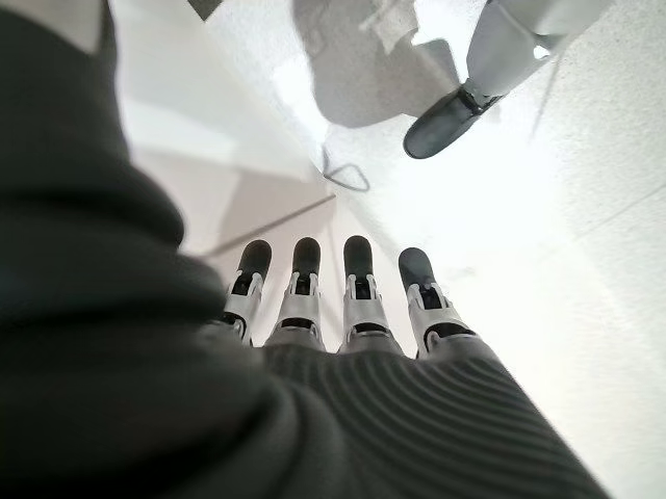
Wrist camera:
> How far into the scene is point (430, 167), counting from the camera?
512 mm.
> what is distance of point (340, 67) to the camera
506 mm.
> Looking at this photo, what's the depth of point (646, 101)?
418 mm.
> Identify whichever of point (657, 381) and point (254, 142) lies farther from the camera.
Point (657, 381).
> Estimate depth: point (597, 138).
446 mm.
